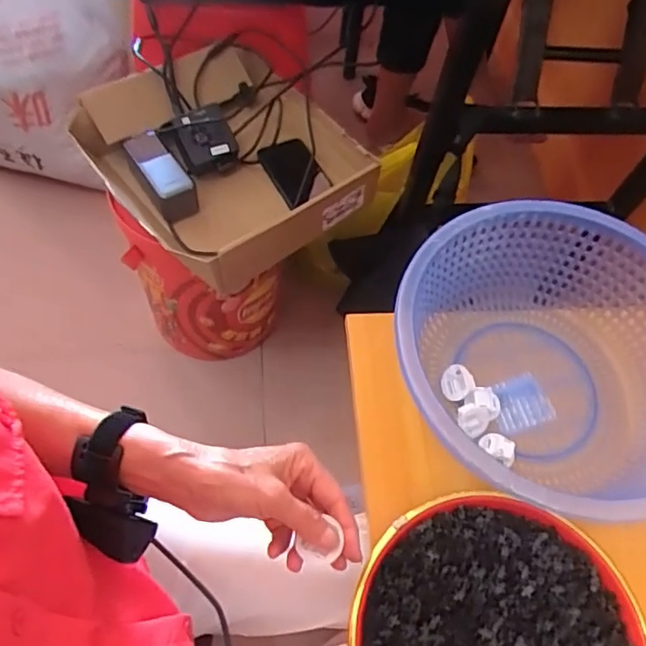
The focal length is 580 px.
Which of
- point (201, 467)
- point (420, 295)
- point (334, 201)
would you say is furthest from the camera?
point (334, 201)

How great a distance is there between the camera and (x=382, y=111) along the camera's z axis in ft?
4.482

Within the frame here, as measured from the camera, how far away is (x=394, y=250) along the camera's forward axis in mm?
998

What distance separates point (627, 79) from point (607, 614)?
67.3cm

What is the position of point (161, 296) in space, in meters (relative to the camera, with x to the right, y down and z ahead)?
(-0.258, -0.043, 0.924)

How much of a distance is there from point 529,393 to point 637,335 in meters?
0.121

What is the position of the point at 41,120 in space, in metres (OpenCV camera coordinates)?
(-0.502, -0.361, 1.031)

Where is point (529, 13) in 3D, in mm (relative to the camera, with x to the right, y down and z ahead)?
(254, -381, 711)

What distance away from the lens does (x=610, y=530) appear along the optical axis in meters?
0.475

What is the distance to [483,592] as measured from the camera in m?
0.440

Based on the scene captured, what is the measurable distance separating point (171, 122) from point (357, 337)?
0.429m

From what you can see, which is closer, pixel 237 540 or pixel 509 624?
pixel 509 624

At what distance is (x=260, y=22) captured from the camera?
0.809 metres

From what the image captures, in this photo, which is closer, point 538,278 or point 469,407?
point 469,407

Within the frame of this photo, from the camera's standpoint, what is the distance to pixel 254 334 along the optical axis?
1023 mm

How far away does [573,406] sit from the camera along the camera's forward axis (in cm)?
54.5

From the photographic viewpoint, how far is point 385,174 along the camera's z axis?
39.59 inches

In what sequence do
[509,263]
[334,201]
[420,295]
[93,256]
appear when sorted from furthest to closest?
1. [93,256]
2. [334,201]
3. [509,263]
4. [420,295]

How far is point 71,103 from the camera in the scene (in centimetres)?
100.9

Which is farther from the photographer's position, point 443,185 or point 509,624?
point 443,185

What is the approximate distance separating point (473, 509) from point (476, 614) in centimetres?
7.6

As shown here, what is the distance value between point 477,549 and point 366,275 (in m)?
0.667

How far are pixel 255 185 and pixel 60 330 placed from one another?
2.448 ft
